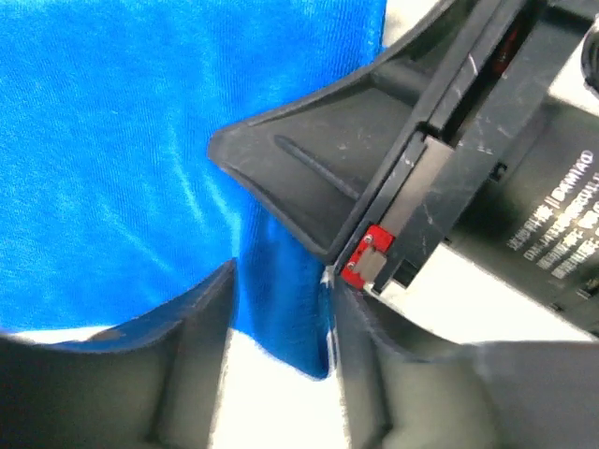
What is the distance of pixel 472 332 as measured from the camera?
229mm

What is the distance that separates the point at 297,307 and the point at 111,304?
0.11m

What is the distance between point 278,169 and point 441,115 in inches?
2.49

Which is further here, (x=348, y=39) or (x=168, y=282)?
(x=168, y=282)

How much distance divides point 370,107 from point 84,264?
0.558 feet

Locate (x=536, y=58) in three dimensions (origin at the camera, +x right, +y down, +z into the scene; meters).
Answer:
(0.055, -0.039, 0.083)

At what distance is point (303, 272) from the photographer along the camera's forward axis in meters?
0.17

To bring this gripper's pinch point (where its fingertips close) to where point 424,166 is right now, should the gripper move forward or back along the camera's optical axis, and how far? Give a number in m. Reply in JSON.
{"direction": "back", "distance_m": 0.047}

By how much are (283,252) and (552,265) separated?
0.340 ft

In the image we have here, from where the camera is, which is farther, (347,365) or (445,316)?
(445,316)

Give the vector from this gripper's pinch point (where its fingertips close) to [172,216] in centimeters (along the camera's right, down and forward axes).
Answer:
(-5.9, -2.3, 4.0)

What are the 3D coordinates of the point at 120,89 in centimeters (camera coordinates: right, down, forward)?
(-8.2, -6.3, 16.7)

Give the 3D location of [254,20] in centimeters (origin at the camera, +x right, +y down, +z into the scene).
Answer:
(-1.9, -9.0, 15.8)

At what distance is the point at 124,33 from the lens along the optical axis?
0.16 metres

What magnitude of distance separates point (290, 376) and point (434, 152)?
0.605 feet

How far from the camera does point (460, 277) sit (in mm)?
214

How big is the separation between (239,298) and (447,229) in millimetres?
105

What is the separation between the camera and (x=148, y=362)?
6.4 cm

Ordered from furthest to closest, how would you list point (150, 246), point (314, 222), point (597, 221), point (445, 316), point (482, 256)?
point (445, 316), point (150, 246), point (314, 222), point (482, 256), point (597, 221)

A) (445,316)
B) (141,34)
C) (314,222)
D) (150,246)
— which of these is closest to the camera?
(314,222)

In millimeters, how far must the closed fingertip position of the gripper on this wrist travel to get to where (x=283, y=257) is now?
20

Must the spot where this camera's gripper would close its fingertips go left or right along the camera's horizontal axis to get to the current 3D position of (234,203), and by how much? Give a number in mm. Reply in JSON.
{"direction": "left", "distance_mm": 25}

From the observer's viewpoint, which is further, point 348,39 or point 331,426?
point 331,426

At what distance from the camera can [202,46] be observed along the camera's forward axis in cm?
16.2

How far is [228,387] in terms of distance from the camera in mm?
237

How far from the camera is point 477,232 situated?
10.7cm

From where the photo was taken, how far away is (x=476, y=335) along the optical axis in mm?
230
